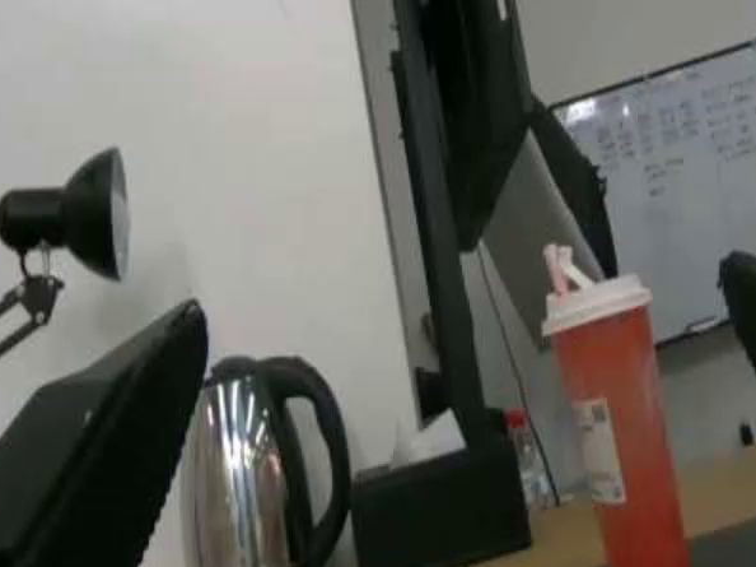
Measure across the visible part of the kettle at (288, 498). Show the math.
Real size: about 20.0 cm
Edges: (181, 502), (349, 497)
Apparent size = sqrt((349 - 181)^2 + (502 - 497)^2) = 168 px
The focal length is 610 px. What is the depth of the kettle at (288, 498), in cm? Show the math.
Depth = focal length * real size / apparent size = 610 * 20.0 / 168 = 72.6 cm
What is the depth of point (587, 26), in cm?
284.4
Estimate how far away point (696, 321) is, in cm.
280.4
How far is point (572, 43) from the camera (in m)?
2.839
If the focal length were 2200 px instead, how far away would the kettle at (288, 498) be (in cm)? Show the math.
Depth = focal length * real size / apparent size = 2200 * 20.0 / 168 = 261.9 cm
